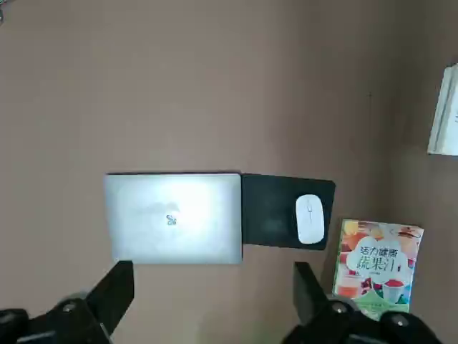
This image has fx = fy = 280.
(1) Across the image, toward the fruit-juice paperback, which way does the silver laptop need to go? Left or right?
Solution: right
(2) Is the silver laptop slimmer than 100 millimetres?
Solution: No.
